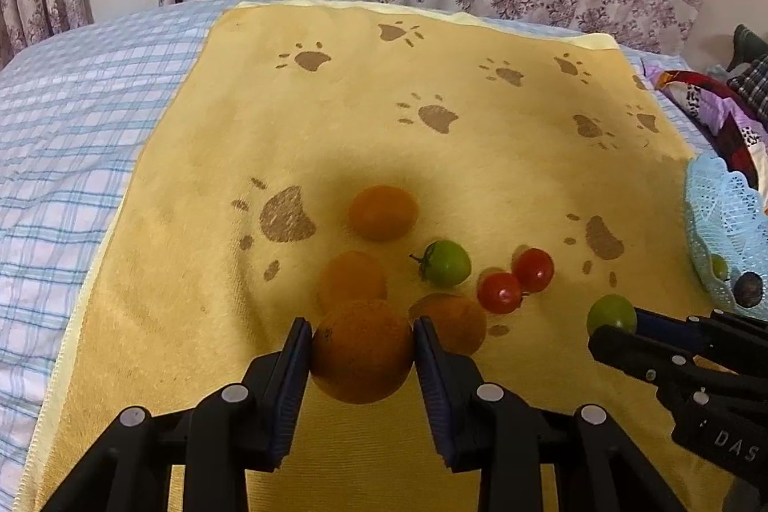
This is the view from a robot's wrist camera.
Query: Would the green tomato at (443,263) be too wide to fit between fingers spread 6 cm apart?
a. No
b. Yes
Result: a.
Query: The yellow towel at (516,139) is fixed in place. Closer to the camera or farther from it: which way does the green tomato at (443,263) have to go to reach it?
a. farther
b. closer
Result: a.
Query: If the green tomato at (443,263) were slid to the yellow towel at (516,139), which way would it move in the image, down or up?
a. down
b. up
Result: b.
